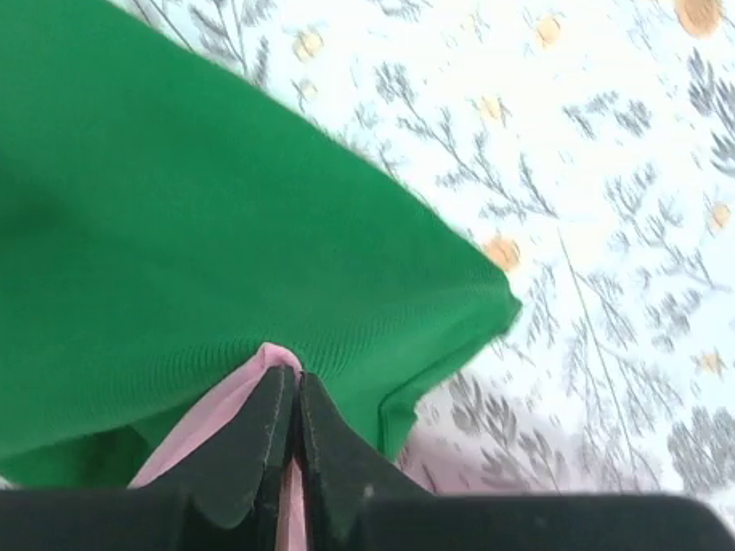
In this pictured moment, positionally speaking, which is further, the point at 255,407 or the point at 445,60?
the point at 445,60

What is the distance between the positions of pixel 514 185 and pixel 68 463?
0.753 ft

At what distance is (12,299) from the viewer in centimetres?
21.0

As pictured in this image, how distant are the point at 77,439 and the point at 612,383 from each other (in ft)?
0.85

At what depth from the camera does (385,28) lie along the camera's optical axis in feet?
0.91

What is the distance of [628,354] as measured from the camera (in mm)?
337

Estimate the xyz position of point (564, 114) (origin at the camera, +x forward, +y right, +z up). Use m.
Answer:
(0.313, 0.092, 0.075)

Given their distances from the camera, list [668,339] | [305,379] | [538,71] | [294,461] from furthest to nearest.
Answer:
[668,339]
[538,71]
[305,379]
[294,461]

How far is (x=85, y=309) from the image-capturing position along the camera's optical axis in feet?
0.71

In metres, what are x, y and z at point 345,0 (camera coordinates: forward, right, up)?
(0.270, -0.010, 0.115)

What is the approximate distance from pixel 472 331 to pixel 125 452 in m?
0.16

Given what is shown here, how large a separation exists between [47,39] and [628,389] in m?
0.31

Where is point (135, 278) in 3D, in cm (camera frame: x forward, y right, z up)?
(22.6, -8.6, -0.1)

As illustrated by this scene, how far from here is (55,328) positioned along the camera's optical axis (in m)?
0.21

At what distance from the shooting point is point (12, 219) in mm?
214

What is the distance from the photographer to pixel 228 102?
0.809ft

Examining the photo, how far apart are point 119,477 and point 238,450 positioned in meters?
0.17

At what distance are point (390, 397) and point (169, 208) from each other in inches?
4.83

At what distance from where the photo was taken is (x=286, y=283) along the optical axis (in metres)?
0.25

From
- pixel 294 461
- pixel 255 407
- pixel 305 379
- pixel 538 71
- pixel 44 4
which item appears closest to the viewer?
pixel 294 461

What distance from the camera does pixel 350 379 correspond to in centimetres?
24.6

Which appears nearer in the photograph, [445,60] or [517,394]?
[445,60]

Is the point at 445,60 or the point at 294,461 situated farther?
the point at 445,60
